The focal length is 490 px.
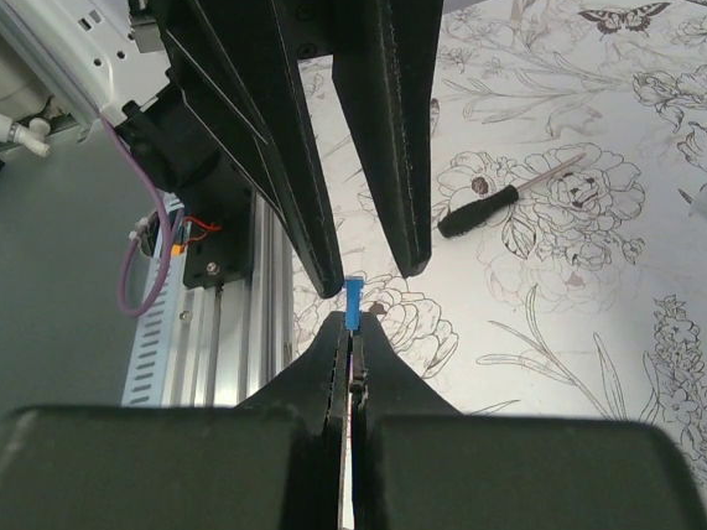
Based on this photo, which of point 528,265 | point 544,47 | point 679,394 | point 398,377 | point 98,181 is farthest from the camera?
point 98,181

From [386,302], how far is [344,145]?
0.221 m

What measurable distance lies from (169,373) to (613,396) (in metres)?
0.345

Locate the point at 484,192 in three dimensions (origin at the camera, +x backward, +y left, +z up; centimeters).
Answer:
(-44.3, -12.0, 6.6)

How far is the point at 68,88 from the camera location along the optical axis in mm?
721

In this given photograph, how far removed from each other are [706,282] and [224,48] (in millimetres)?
366

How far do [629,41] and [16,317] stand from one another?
2.376 ft

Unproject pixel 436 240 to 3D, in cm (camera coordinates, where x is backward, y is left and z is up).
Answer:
(-42.7, -7.3, 2.1)

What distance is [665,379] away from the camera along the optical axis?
1.005 ft

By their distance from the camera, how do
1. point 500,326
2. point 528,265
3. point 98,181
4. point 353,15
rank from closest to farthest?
point 353,15 < point 500,326 < point 528,265 < point 98,181

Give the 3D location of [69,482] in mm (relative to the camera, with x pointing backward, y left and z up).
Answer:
(-31, 18, -14)

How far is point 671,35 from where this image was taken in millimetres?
494

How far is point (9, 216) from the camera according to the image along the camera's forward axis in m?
0.662

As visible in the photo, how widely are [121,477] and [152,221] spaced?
54.3cm

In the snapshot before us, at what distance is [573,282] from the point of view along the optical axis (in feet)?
1.194

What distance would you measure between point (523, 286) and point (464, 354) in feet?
0.237

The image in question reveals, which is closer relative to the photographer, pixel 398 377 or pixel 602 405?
pixel 398 377

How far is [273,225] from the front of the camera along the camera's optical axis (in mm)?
500

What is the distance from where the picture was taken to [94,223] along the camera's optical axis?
58.9cm

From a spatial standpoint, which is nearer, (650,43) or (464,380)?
(464,380)

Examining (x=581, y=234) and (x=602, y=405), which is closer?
(x=602, y=405)

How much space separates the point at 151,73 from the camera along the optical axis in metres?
0.405

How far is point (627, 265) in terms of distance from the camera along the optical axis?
35.9 cm
